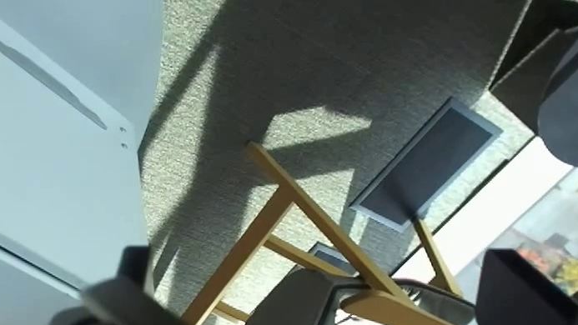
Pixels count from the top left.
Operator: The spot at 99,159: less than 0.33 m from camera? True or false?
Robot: False
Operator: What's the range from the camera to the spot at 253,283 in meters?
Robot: 1.94 m
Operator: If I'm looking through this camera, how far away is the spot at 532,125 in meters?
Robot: 1.75 m
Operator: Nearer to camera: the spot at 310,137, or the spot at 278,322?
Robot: The spot at 278,322
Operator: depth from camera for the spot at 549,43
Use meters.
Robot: 1.81 m
